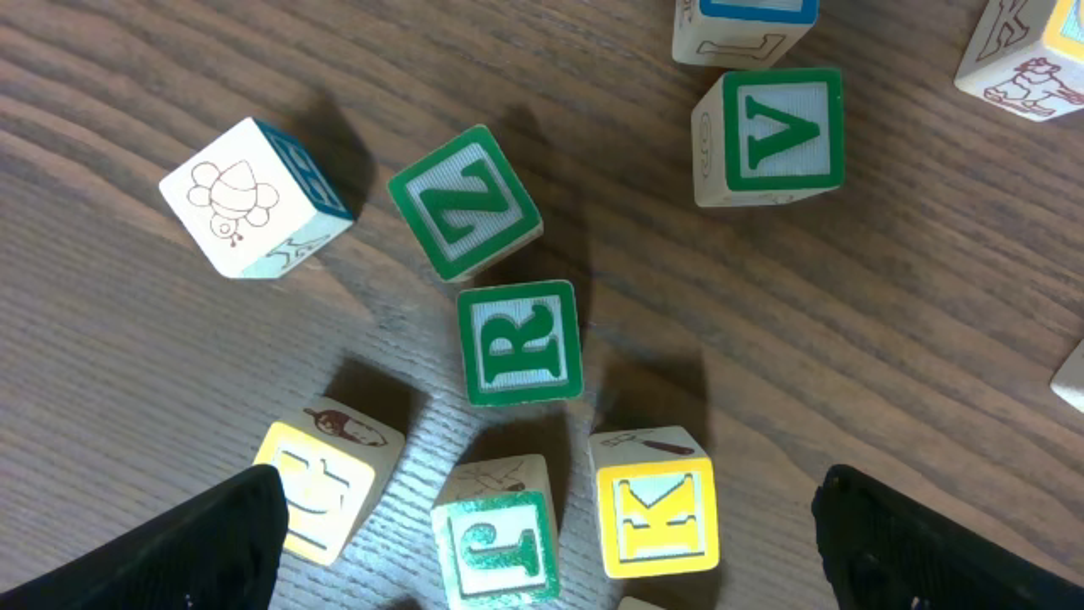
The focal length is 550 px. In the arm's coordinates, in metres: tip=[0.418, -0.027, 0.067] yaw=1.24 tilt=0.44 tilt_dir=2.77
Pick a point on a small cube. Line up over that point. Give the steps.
Small cube: at (649, 463)
Going straight down, the gripper lands at: (538, 409)
Error right in the image ≈ 0.028 m
Error up in the image ≈ -0.007 m
Image right, in the arm's axes = (cos(yaw), sin(yaw)) = (cos(1.24), sin(1.24)) = (0.325, 0.946)
Image up, in the arm's axes = (-sin(yaw), cos(yaw)) = (-0.946, 0.325)
Move = error right * image right + error up * image up = 0.028 * (0.325, 0.946) + (-0.007) * (-0.946, 0.325) = (0.016, 0.024) m
Goal = tip + move = (0.418, -0.027) + (0.016, 0.024) = (0.434, -0.003) m
Distance to move = sqrt(0.016^2 + 0.024^2) = 0.029 m
Already lined up (within 0.02 m)? 0.029 >= 0.02, so no
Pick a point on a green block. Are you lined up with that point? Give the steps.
Green block: at (517, 319)
Going straight down, the gripper lands at: (538, 409)
Error right in the image ≈ -0.006 m
Error up in the image ≈ 0.029 m
Image right, in the arm's axes = (cos(yaw), sin(yaw)) = (cos(1.24), sin(1.24)) = (0.325, 0.946)
Image up, in the arm's axes = (-sin(yaw), cos(yaw)) = (-0.946, 0.325)
Move = error right * image right + error up * image up = -0.006 * (0.325, 0.946) + 0.029 * (-0.946, 0.325) = (-0.029, 0.004) m
Goal = tip + move = (0.418, -0.027) + (-0.029, 0.004) = (0.389, -0.023) m
Distance to move = sqrt((-0.029)^2 + 0.004^2) = 0.029 m
Lined up (within 0.02 m)? 0.029 >= 0.02, so no
